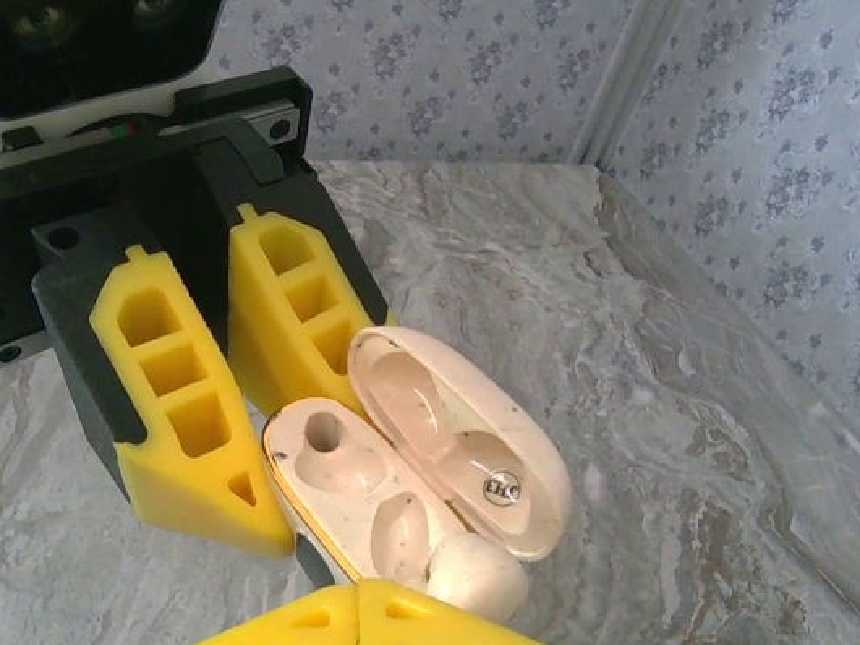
Q1. Need to move the gripper away from the earbud — which way sideways should it go?
(A) left
(B) right
A1. (A)

Q2. Hey, how would you shift the charging case located at (439,491) so it ends up where the earbud located at (472,572) is? Use the camera's left/right, up/down and forward/back. Round it.
A2. right by 0 inches; down by 0 inches; back by 1 inch

